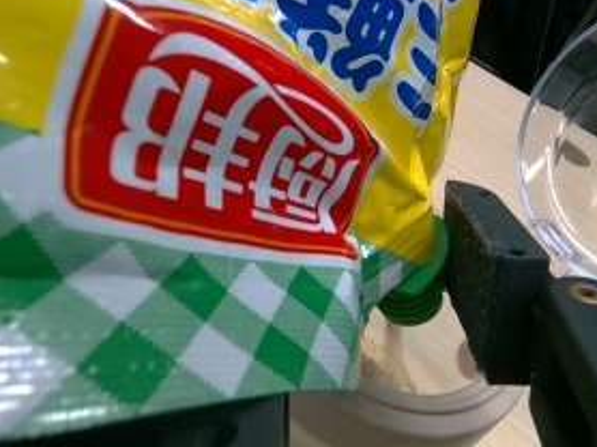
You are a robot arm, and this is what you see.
Sweeping your eyes across this photo in one direction, from which side, left or right, should you start so that the red logo is seen before the green screw cap at (411, 304)? Format: JSON

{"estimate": "left"}

Drawing a vertical divider line midway between the red logo and the green screw cap at (411, 304), which side of it is the green screw cap at (411, 304) on, left or right? Format: JSON

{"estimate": "right"}

Would the green screw cap at (411, 304) lead if the red logo and the green screw cap at (411, 304) got reeled in toward the camera together? Format: JSON

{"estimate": "no"}

